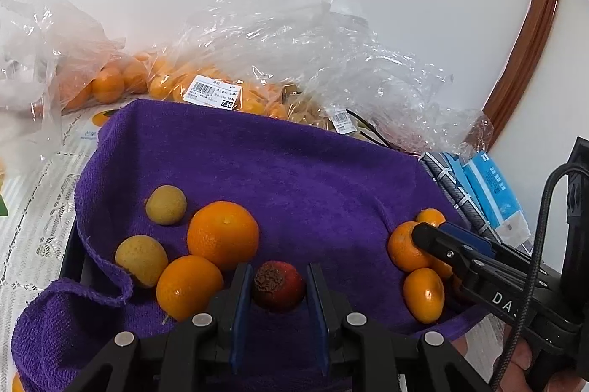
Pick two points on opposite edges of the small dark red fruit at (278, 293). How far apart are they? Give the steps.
Physical span: about 2.3 cm
Edge pixels: (276, 312), (282, 261)
Span in the image = sqrt((282 - 276)^2 + (312 - 261)^2) = 51 px
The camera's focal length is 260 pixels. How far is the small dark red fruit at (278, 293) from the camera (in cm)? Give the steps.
Depth = focal length * physical span / span in the image = 260 * 2.3 / 51 = 11.7 cm
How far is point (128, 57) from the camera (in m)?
0.244
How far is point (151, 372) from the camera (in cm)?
6.3
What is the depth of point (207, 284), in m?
0.111
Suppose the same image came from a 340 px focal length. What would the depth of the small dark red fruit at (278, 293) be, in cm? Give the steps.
Depth = focal length * physical span / span in the image = 340 * 2.3 / 51 = 15.3 cm
